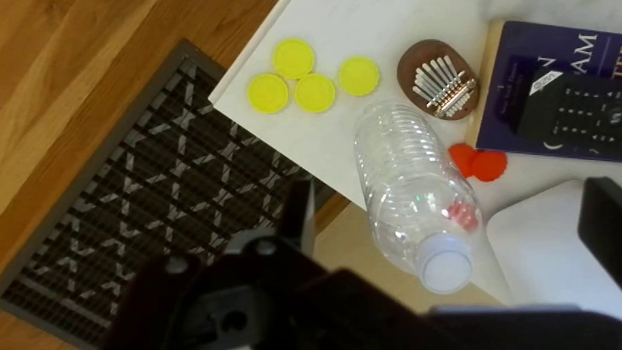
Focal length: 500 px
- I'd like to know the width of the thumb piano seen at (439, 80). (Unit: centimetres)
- 5.1 centimetres
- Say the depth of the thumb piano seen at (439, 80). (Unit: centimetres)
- 38.3 centimetres
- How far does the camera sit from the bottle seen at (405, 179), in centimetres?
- 27.1 centimetres
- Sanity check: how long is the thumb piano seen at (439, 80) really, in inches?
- 2.9 inches
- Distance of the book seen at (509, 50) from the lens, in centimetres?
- 37.3 centimetres
